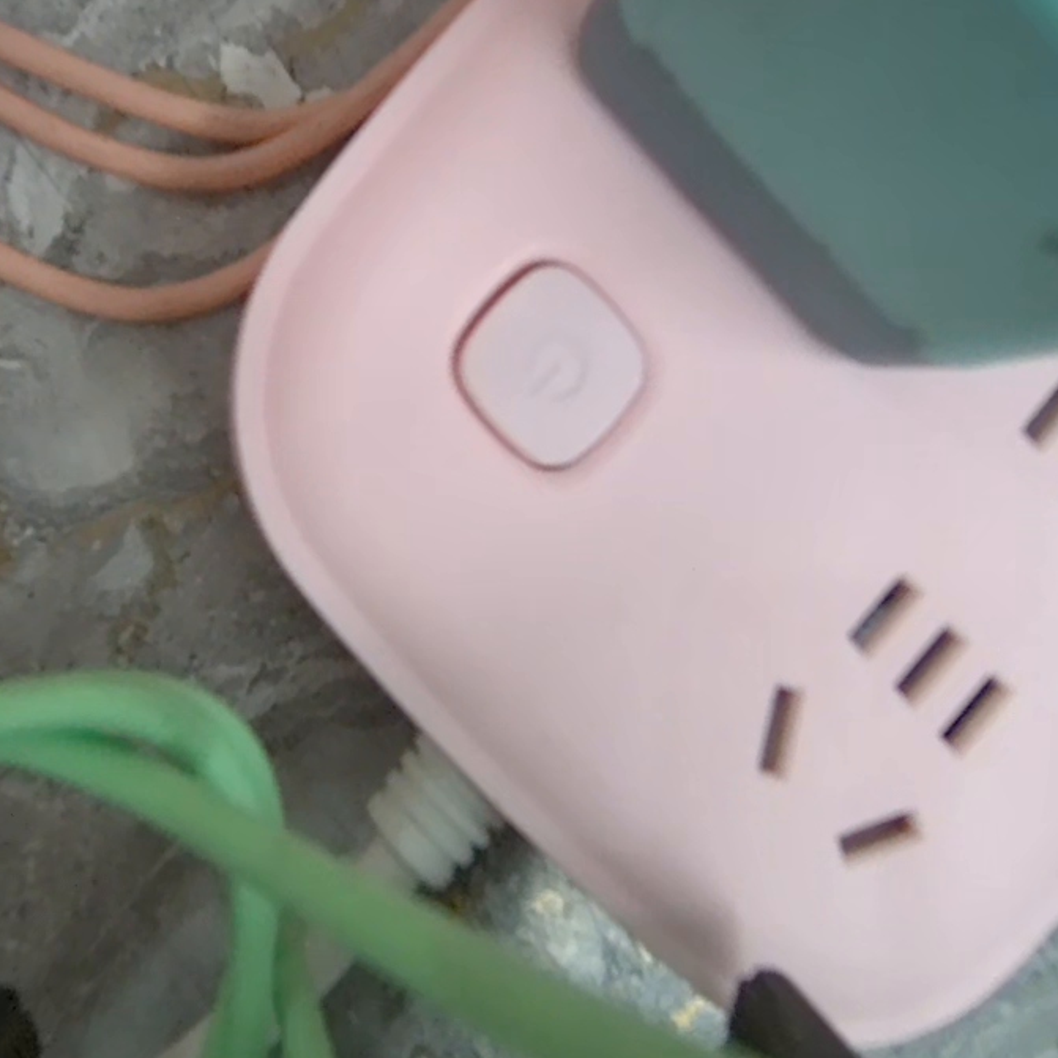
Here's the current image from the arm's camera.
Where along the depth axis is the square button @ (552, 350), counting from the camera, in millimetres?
96 millimetres.
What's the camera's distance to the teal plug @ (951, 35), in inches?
2.3 inches.
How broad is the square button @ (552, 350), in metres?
0.015 metres.
